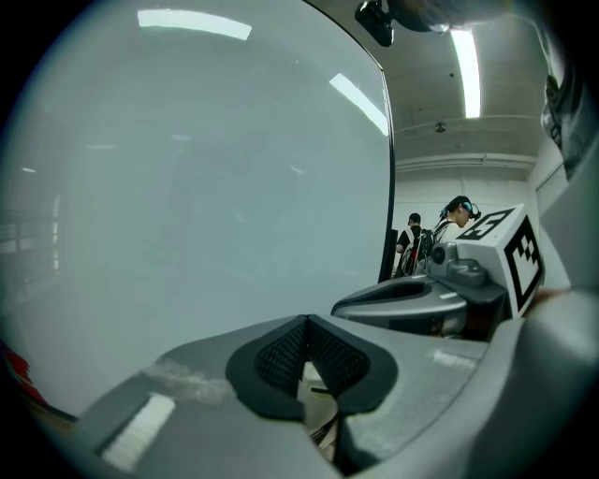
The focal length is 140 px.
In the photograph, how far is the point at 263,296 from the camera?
0.461ft

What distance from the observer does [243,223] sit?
0.124m

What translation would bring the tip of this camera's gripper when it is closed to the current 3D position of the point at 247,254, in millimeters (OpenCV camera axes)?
(-60, -41, 19)

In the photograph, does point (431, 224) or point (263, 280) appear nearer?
point (263, 280)

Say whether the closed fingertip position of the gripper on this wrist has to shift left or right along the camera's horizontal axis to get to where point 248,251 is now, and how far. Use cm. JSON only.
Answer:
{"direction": "left", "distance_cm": 5.9}

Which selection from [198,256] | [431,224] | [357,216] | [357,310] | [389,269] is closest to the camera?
[357,310]

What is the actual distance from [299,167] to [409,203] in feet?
9.513

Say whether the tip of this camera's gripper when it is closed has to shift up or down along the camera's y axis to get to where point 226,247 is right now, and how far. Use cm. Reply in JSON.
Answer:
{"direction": "up", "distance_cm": 4.8}

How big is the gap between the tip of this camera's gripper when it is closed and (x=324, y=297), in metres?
0.089

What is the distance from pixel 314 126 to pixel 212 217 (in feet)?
0.534

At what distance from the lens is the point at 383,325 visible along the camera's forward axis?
7.3 cm

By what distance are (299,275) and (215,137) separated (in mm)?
166

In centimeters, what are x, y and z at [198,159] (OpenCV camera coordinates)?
(-8.7, -6.9, 9.3)

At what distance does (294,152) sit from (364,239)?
172mm

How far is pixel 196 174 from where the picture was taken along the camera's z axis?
0.095 meters

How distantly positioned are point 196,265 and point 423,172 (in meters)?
3.280

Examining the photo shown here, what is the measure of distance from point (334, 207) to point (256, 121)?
0.137m

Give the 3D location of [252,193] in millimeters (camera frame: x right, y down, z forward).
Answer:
(-47, -45, 125)

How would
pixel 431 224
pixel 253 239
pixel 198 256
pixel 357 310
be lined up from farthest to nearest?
pixel 431 224 > pixel 253 239 > pixel 198 256 > pixel 357 310

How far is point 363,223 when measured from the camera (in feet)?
0.732

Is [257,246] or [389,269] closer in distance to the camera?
[257,246]

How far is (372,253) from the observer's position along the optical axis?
0.247m

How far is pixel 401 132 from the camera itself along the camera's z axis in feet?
5.810

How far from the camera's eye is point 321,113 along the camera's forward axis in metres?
0.155

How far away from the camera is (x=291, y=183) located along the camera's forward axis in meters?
0.147

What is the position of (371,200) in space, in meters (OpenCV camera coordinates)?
(0.121, -0.071, 0.230)

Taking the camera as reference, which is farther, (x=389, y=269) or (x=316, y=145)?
(x=389, y=269)
